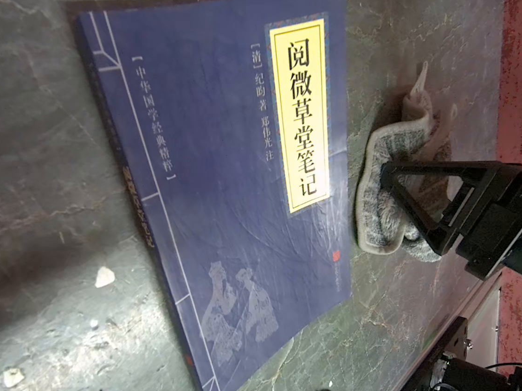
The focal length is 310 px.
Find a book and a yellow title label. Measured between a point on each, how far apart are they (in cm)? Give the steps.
Book: pixel (218, 80), depth ~ 15.0 cm
Yellow title label: pixel (295, 41), depth ~ 16.3 cm
Gap across the image ~ 4.8 cm
Depth gap = 16.3 - 15.0 = 1.3 cm
Total distance = sqrt(gap across the image**2 + depth gap**2) = sqrt(4.8**2 + 1.3**2) = 5.0 cm
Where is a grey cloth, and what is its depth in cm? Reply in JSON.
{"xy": [407, 140], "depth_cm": 26.0}
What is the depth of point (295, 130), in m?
0.177
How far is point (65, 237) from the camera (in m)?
0.128
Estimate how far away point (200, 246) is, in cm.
15.6
